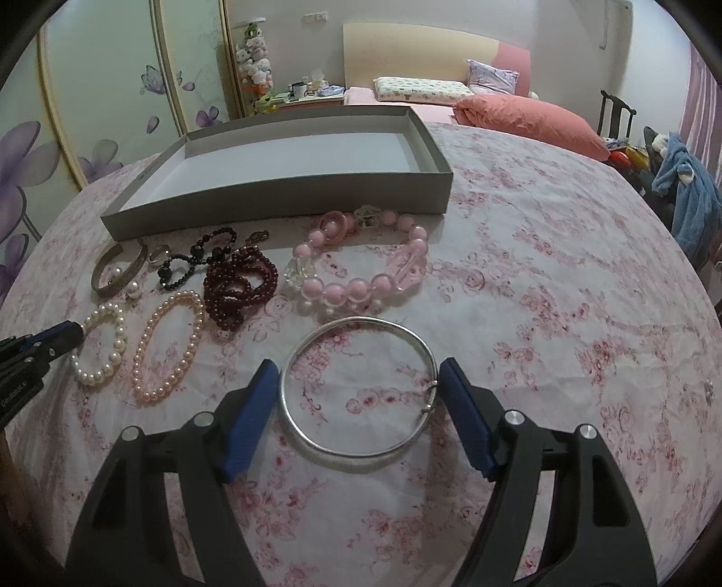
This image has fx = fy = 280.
The distance from the camera to the point at <360, 77> comes out to 157.8cm.
The distance between the lens and the point at <416, 348> is 13.0cm.
The 3D distance between the point at <262, 438> and the point at <416, 348> comes to 8.3cm.
Relative to the camera, the point at <315, 223> sits at a depth of 19.1cm.
